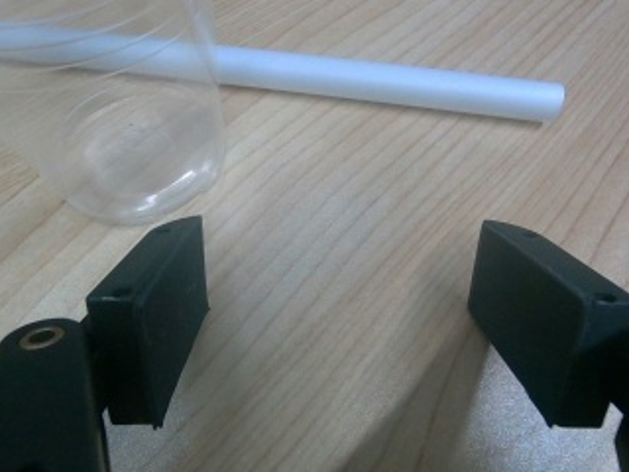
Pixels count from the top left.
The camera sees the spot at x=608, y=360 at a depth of 0.07 metres.
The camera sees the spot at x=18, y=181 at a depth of 0.12 metres.
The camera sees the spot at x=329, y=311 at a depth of 0.11 metres.
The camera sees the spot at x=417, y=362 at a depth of 0.10 metres.
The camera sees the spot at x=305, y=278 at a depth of 0.11 metres.
